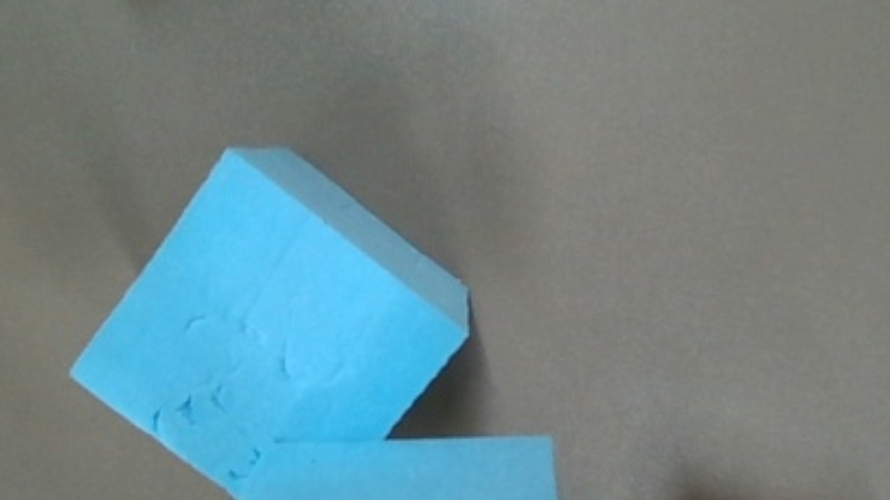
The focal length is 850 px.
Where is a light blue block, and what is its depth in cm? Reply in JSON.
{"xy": [281, 319], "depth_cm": 17.2}
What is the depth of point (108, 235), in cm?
23.4
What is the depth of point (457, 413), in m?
0.236
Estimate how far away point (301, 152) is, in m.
0.229
